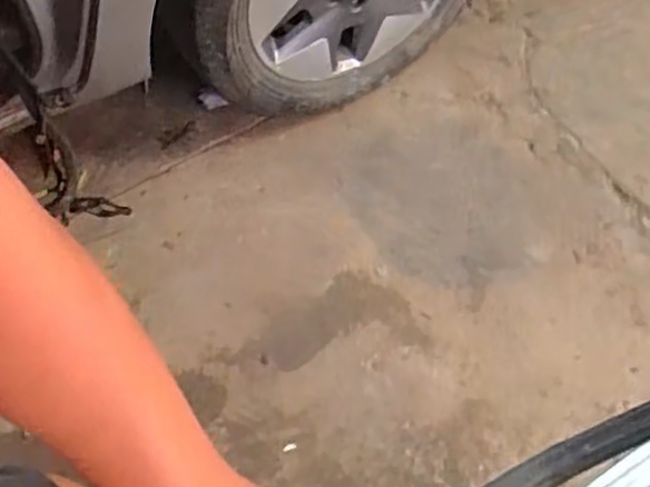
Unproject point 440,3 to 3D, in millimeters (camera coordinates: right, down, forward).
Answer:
(240, -501, 1536)

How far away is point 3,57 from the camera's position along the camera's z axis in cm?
106.4

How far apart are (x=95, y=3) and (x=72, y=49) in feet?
0.287

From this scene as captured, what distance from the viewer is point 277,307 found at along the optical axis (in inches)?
53.53

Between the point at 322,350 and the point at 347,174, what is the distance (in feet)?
1.220

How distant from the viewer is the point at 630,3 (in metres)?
1.838

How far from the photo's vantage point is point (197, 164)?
1478 mm

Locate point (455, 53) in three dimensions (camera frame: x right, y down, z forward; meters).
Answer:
(0.292, -0.426, 1.664)

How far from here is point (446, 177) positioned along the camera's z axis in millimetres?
1526

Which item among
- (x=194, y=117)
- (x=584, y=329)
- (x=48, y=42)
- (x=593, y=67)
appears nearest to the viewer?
(x=48, y=42)

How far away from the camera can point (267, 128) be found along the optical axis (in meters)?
1.515

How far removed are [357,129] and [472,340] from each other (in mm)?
475

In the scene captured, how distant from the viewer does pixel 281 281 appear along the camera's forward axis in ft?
4.558

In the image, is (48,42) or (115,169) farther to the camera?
(115,169)

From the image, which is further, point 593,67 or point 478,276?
point 593,67

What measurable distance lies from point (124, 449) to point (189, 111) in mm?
1197

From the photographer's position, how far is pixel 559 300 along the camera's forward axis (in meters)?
1.393

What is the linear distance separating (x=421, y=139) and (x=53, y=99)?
2.497 feet

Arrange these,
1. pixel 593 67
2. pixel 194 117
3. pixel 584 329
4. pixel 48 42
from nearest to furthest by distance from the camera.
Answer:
pixel 48 42 < pixel 584 329 < pixel 194 117 < pixel 593 67

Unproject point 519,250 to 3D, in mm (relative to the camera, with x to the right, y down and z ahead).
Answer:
(360, 9, 1450)

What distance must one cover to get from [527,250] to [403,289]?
0.253m

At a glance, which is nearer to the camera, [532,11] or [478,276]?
[478,276]

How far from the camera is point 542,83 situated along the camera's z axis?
165.7 cm
